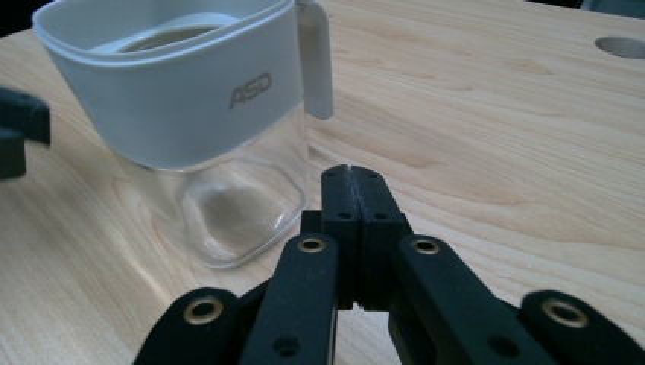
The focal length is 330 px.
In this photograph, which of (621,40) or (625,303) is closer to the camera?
(625,303)

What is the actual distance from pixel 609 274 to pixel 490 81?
0.173 metres

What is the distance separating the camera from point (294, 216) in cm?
18.1

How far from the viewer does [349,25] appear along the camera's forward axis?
360mm

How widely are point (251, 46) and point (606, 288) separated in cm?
17.8

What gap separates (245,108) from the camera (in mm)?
109

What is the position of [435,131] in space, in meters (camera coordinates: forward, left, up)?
(0.225, -0.078, 0.035)

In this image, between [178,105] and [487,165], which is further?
[487,165]

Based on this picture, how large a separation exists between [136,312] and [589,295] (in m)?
0.199

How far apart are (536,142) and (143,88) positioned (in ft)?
0.744

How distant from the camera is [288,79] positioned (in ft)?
0.393

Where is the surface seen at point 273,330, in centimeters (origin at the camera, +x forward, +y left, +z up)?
(5.1, 0.8, -2.3)

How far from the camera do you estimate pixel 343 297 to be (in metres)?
0.082

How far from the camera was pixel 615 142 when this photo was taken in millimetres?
214

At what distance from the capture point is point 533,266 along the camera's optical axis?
15.4 cm

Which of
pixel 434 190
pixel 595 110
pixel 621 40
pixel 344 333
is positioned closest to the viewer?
pixel 344 333

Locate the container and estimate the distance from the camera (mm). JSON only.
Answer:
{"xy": [189, 114], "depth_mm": 101}

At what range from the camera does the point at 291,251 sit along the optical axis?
0.233 feet
